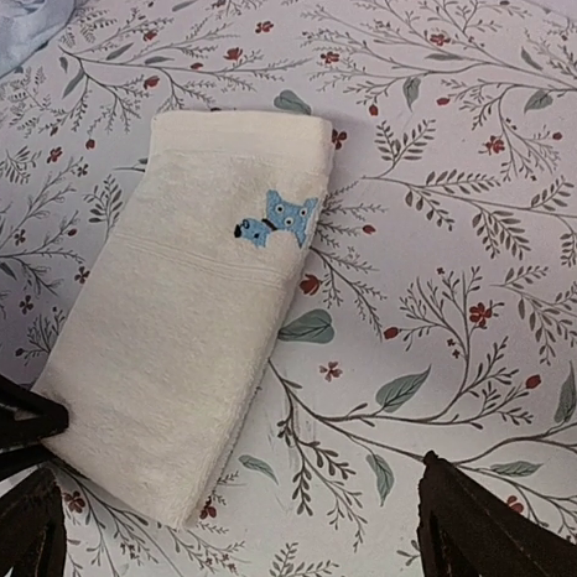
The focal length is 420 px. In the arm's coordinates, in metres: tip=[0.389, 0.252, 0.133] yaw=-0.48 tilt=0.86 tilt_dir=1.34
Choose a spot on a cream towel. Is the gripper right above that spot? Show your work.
Cream towel: at (157, 359)
Going straight down, the gripper lands at: (306, 461)
Offset right in the picture ≈ -0.077 m
Offset up in the picture ≈ 0.058 m
Picture right, in the arm's axes = (cos(yaw), sin(yaw)) = (cos(-0.48), sin(-0.48)) = (0.887, -0.462)
Picture up, in the arm's axes = (-sin(yaw), cos(yaw)) = (0.462, 0.887)
Move = offset right × picture right + offset up × picture up = -0.077 × (0.887, -0.462) + 0.058 × (0.462, 0.887) = (-0.042, 0.087) m
New position = tip + move = (0.389, 0.252) + (-0.042, 0.087) = (0.347, 0.339) m
Distance to move = √((-0.042)² + 0.087²) = 0.097 m
Lined up (within 0.02 m)? 0.097 ≥ 0.02, so no
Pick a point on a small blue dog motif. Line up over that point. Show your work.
Small blue dog motif: at (285, 217)
Going straight down, the gripper lands at: (306, 461)
Offset right in the picture ≈ 0.000 m
Offset up in the picture ≈ 0.133 m
Picture right, in the arm's axes = (cos(yaw), sin(yaw)) = (cos(-0.48), sin(-0.48)) = (0.887, -0.462)
Picture up, in the arm's axes = (-sin(yaw), cos(yaw)) = (0.462, 0.887)
Move = offset right × picture right + offset up × picture up = 0.000 × (0.887, -0.462) + 0.133 × (0.462, 0.887) = (0.061, 0.118) m
New position = tip + move = (0.389, 0.252) + (0.061, 0.118) = (0.450, 0.370) m
Distance to move = √(0.061² + 0.118²) = 0.133 m
Lined up already (within 0.02 m)? 0.133 ≥ 0.02, so no
